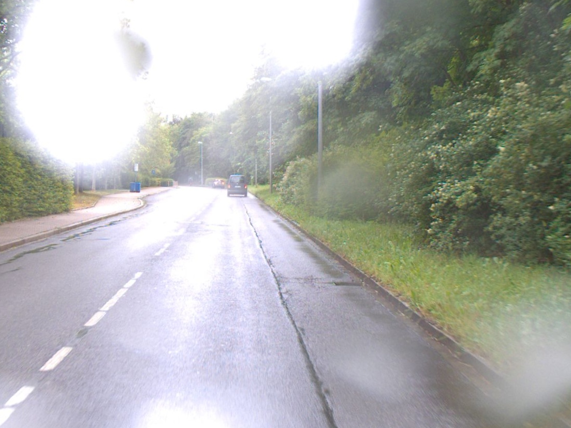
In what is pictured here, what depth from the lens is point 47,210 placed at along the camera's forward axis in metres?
31.0

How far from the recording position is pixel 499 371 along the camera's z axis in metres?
6.92

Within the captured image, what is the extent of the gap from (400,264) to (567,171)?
8.24ft

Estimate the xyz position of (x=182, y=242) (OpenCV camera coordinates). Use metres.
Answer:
(-2.41, 0.64, 19.58)

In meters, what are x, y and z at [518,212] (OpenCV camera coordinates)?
(3.02, -0.02, 11.03)

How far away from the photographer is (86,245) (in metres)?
18.7

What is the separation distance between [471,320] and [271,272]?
19.9 feet

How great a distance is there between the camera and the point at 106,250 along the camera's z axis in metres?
17.4

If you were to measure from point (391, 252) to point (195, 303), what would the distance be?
14.8ft

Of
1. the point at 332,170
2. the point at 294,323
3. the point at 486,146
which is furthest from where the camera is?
the point at 332,170

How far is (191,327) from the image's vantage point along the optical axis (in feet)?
28.2

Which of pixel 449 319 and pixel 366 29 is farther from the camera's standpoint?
pixel 366 29

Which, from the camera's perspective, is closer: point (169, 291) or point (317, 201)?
point (169, 291)

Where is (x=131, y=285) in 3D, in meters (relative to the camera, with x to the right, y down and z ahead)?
(-2.16, 0.95, 11.66)

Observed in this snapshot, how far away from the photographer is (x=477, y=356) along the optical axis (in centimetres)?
734

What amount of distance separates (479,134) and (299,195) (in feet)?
70.2

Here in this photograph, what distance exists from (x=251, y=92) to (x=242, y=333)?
6445 cm

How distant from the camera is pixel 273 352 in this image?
7.48 metres

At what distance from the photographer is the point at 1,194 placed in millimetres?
24877

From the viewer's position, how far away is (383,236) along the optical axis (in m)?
16.7

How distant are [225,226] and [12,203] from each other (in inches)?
267

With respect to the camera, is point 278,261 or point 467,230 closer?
point 467,230

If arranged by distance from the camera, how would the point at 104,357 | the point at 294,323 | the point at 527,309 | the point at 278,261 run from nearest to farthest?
the point at 104,357
the point at 527,309
the point at 294,323
the point at 278,261
